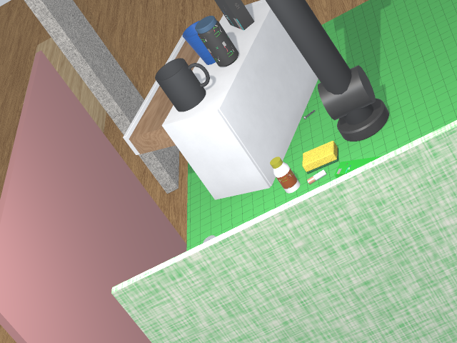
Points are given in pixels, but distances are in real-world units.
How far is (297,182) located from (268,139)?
0.168 metres

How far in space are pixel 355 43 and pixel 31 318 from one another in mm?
1247

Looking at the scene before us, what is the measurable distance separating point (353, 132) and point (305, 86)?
35.6cm

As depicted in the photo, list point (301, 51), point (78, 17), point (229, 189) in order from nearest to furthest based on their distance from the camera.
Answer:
point (301, 51) < point (229, 189) < point (78, 17)

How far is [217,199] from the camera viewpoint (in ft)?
10.601

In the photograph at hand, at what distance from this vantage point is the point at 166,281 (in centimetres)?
257.9

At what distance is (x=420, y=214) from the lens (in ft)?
8.196

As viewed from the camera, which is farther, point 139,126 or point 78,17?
point 78,17

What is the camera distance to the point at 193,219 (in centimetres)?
321.7

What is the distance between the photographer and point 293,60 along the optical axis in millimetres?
3346

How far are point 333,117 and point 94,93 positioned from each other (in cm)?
161.3

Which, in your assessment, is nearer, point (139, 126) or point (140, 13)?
point (139, 126)

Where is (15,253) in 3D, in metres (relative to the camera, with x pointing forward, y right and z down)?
(2.957, -0.518, 0.199)

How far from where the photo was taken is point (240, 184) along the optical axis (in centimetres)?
316.4

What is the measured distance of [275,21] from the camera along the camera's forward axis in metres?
3.311

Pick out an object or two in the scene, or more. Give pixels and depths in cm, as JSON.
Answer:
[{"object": "jar", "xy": [216, 41], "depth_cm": 312.5}, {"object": "bottle", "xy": [284, 175], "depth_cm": 303.6}]

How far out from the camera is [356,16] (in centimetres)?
360.4

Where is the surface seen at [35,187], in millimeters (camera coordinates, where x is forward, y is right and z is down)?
(3234, -513, 43)
